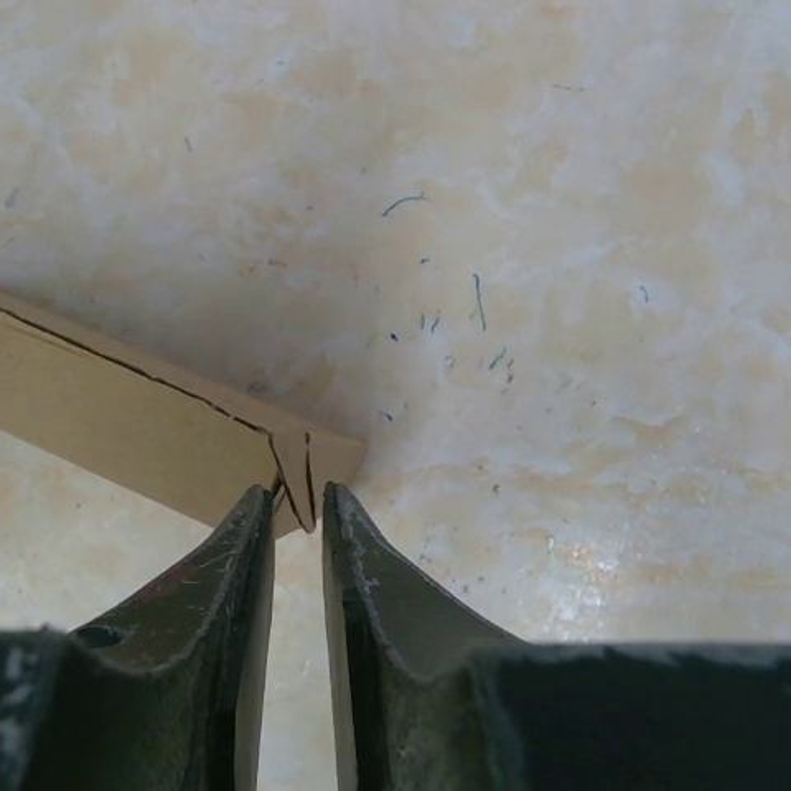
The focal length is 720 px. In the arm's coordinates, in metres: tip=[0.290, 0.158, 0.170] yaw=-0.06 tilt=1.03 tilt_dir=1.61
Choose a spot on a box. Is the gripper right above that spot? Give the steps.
Box: pixel (159, 429)
Where the gripper would land: (311, 499)
Error right in the picture ≈ -0.039 m
Error up in the picture ≈ 0.018 m
Picture right, in the arm's axes = (cos(yaw), sin(yaw)) = (cos(-0.06), sin(-0.06)) = (0.998, -0.060)
Picture up, in the arm's axes = (-sin(yaw), cos(yaw)) = (0.060, 0.998)
Move = error right × picture right + error up × picture up = -0.039 × (0.998, -0.060) + 0.018 × (0.060, 0.998) = (-0.038, 0.020) m
Target = tip + move = (0.290, 0.158) + (-0.038, 0.020) = (0.252, 0.178) m
Distance to move = √((-0.038)² + 0.020²) = 0.043 m
Lined up (within 0.02 m)? 0.043 ≥ 0.02, so no
